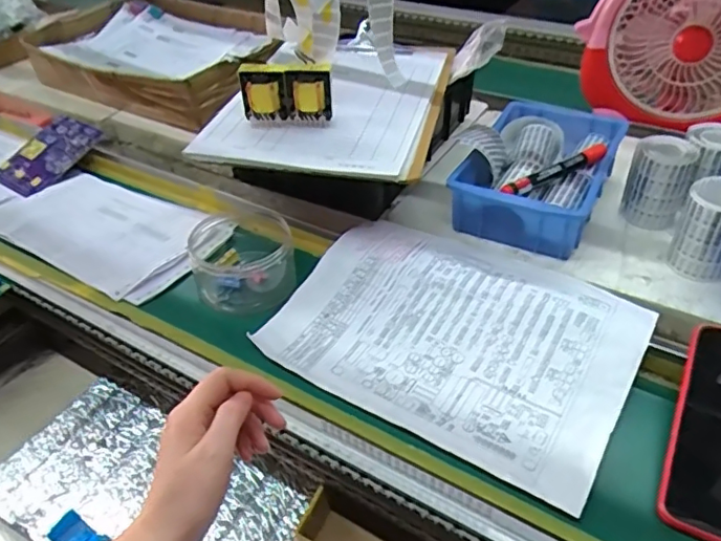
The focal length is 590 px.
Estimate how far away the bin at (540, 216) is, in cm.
60.6
